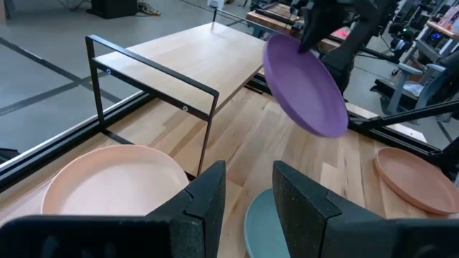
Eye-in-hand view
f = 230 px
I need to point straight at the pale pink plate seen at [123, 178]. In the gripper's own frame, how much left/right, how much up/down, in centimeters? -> left 17.9; down 13.9
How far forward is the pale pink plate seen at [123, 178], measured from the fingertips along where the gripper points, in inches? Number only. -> 8.6
